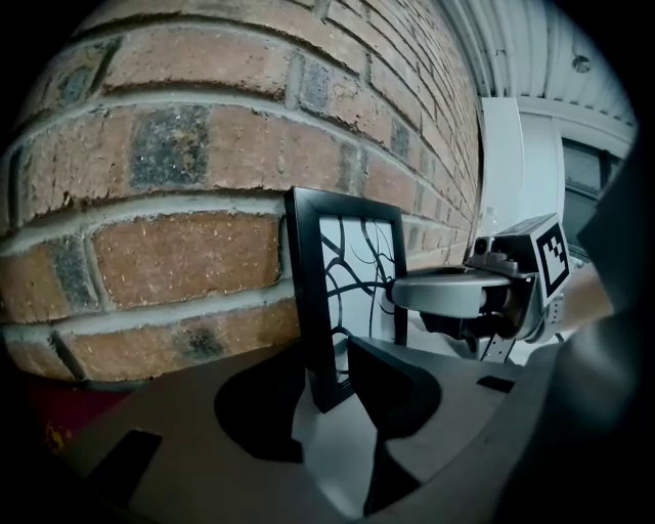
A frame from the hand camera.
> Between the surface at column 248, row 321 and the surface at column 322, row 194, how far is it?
Roughly 98 millimeters.
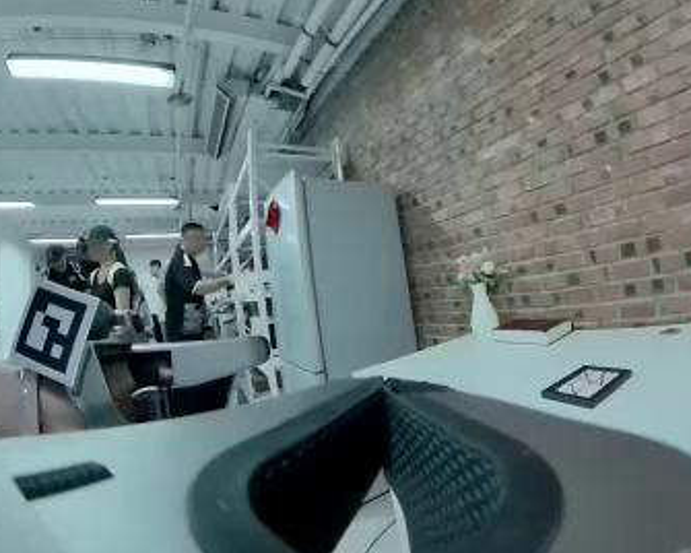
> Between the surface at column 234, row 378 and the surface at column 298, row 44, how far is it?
Roughly 2066 millimeters.
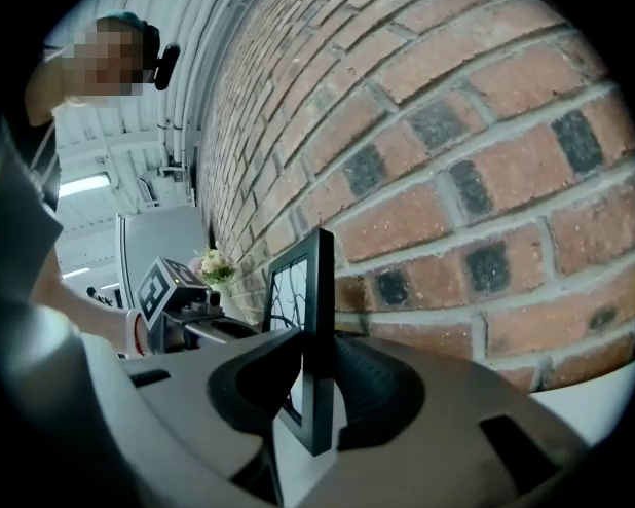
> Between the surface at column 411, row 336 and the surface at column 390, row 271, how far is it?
Roughly 71 millimeters.
